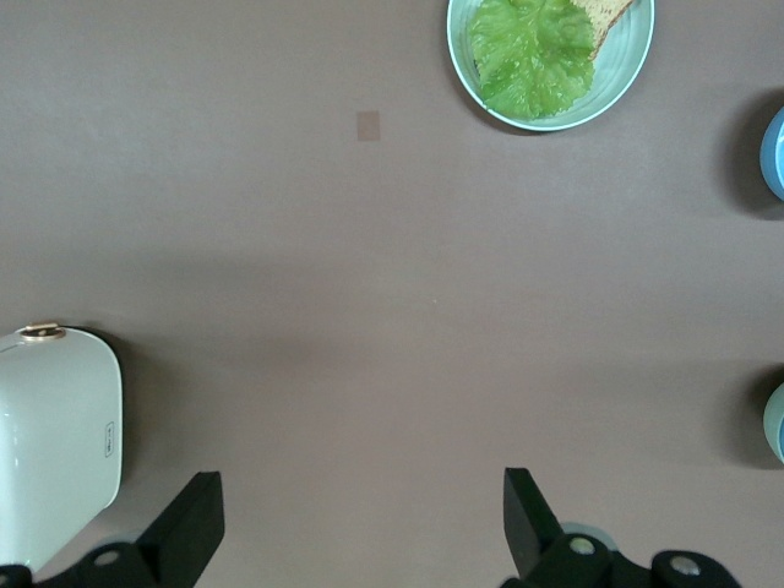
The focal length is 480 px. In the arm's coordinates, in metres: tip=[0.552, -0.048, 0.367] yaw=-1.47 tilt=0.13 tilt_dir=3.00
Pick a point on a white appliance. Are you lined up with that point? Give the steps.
White appliance: pixel (55, 441)
Spot straight below the gripper: (397, 282)
Gap right in the image ≈ -0.335 m
Gap up in the image ≈ -0.133 m
Image right, in the arm's axes = (cos(yaw), sin(yaw)) = (cos(-1.47), sin(-1.47)) = (0.101, -0.995)
Image up, in the arm's axes = (-sin(yaw), cos(yaw)) = (0.995, 0.101)
Move = gap right · image right + gap up · image up = -0.335 · (0.101, -0.995) + (-0.133) · (0.995, 0.101) = (-0.166, 0.320) m
New position = tip + move = (0.552, -0.048) + (-0.166, 0.320) = (0.386, 0.272) m
Length of the move = √((-0.166)² + 0.320²) = 0.360 m
Lined up (within 0.02 m)? 0.360 ≥ 0.02, so no
